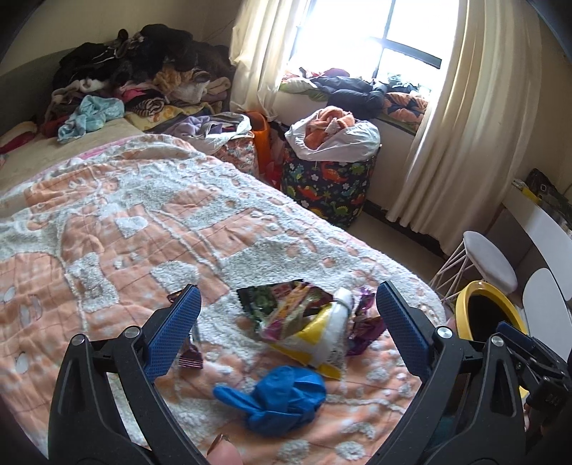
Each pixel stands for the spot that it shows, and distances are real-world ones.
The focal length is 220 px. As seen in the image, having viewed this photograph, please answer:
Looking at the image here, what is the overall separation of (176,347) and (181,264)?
0.171 metres

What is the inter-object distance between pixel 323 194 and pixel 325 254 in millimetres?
867

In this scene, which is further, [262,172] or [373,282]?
[262,172]

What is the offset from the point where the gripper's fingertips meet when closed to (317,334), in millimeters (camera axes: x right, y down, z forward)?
(28, 58, 44)

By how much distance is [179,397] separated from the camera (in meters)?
0.121

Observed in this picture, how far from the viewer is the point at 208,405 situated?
0.410 ft

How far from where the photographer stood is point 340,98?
121.2cm

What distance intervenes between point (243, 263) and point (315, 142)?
36.10 inches

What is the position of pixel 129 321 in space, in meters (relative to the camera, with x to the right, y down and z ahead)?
(-0.144, 0.086, 0.151)

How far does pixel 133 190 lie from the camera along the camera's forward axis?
0.326m

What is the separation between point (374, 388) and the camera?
0.161 metres

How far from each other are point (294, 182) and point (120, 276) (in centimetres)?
108.6

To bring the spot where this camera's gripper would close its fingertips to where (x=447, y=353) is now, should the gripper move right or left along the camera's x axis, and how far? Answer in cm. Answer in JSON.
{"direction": "right", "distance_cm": 5.4}

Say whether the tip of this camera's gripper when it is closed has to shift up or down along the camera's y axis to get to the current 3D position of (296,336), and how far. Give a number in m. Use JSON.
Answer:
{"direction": "down", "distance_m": 0.058}

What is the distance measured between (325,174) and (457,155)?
2.596 ft

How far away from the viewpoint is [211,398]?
0.130 meters

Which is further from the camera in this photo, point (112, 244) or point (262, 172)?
point (262, 172)

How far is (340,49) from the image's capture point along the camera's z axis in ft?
5.258

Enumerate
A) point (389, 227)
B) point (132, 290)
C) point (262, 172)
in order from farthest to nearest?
point (262, 172) > point (389, 227) > point (132, 290)

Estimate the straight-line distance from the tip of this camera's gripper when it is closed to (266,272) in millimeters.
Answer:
134

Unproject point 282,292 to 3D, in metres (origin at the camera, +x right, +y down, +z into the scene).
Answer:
(-0.004, 0.066, 0.219)

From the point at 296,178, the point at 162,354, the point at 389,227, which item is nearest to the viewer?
the point at 162,354

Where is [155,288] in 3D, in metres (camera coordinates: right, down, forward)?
(-0.136, 0.063, 0.195)

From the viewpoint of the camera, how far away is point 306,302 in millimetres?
192

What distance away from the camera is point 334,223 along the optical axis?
1222 mm

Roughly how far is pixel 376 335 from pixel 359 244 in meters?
0.186

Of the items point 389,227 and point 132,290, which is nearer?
point 132,290
